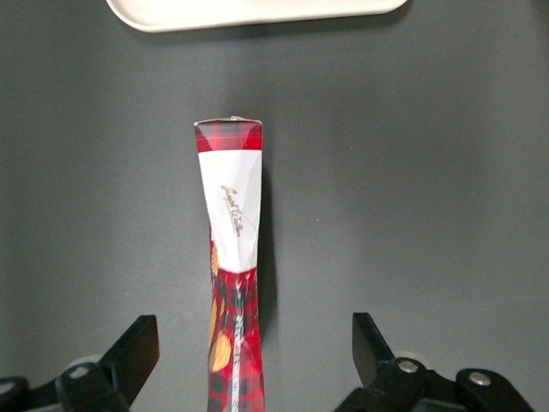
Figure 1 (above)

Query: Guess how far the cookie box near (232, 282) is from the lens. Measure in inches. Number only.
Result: 7.9
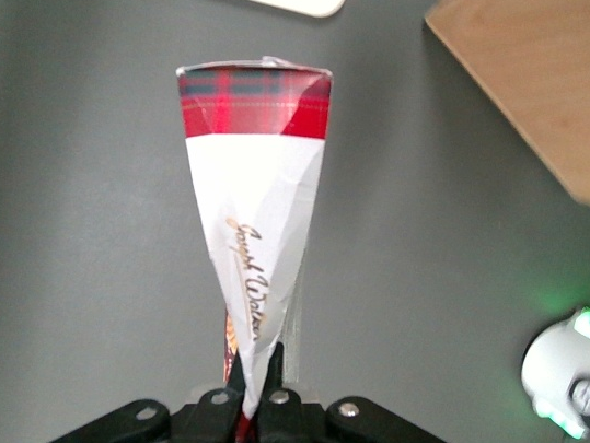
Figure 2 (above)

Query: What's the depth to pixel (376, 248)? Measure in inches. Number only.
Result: 24.0
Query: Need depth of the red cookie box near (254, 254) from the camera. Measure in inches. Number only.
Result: 4.7
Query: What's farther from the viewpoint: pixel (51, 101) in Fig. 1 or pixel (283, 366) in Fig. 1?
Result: pixel (283, 366) in Fig. 1
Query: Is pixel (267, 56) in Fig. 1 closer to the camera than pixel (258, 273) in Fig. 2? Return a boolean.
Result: False
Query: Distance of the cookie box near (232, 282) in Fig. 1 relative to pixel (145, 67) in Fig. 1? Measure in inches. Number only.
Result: 8.1
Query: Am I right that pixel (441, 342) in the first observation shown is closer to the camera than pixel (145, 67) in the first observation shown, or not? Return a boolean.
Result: False
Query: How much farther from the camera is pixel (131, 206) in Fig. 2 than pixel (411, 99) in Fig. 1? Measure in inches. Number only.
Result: 9.4
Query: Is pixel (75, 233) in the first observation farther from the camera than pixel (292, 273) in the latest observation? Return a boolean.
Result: True
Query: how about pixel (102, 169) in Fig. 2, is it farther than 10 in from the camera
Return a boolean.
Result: True
